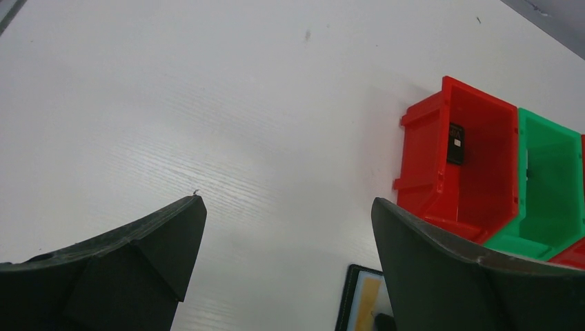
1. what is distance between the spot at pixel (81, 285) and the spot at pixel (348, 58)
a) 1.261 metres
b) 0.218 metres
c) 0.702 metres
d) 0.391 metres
d) 0.391 metres
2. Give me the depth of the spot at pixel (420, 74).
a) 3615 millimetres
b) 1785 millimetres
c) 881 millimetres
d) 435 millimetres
d) 435 millimetres
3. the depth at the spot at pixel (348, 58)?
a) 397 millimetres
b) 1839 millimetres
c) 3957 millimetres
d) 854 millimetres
a) 397 millimetres
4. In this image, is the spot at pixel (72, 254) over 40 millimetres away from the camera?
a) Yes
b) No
a) Yes
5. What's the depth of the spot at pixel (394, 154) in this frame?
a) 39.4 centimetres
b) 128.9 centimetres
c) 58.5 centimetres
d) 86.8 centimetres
a) 39.4 centimetres
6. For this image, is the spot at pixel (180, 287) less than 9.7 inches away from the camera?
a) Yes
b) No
a) Yes
